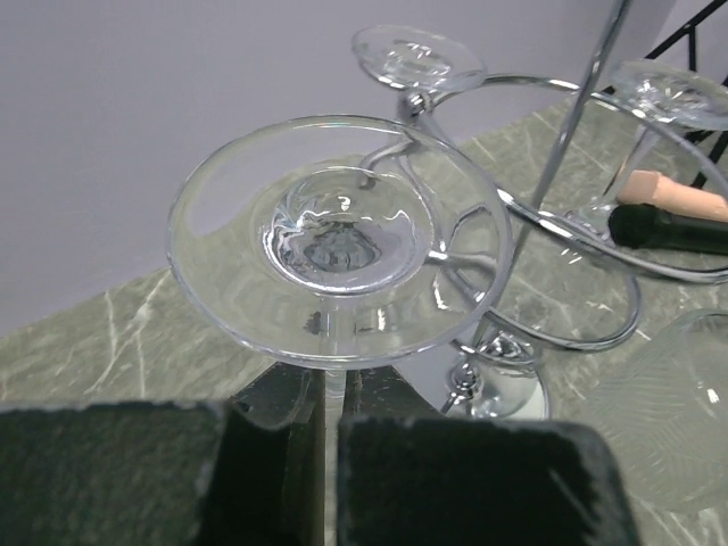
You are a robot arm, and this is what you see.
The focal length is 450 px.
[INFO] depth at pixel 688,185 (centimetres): 57
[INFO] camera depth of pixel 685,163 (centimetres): 65
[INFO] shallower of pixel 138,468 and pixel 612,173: pixel 138,468
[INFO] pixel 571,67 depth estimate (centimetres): 72
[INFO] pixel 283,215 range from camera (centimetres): 14
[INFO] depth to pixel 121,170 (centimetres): 37
